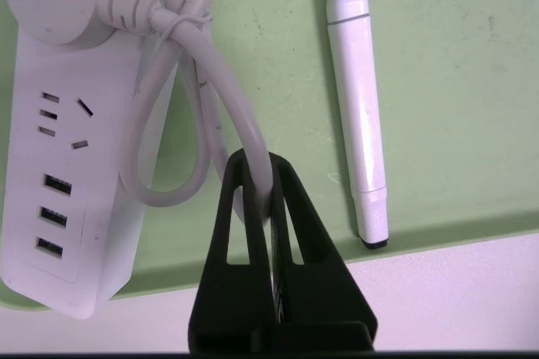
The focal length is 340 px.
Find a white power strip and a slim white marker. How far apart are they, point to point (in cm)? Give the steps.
White power strip: pixel (51, 191), depth ~ 16.6 cm
Slim white marker: pixel (359, 117), depth ~ 15.4 cm
Offset in the image plane ~ 15.1 cm
Depth offset = 16.6 - 15.4 = 1.2 cm
Straight-line distance = sqrt(offset in the image plane**2 + depth offset**2) = sqrt(15.1**2 + 1.2**2) = 15.1 cm
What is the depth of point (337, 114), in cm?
16.7
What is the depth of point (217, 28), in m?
0.149
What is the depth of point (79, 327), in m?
0.195
